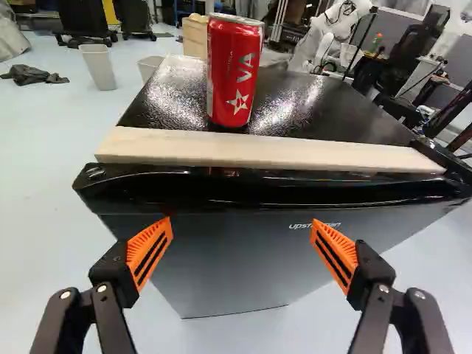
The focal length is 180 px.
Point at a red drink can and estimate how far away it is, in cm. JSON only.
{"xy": [234, 70], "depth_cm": 18.5}
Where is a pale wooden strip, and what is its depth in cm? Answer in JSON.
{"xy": [265, 151], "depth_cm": 20.8}
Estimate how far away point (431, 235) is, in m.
1.202
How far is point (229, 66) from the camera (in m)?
0.182
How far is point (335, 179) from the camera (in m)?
0.202
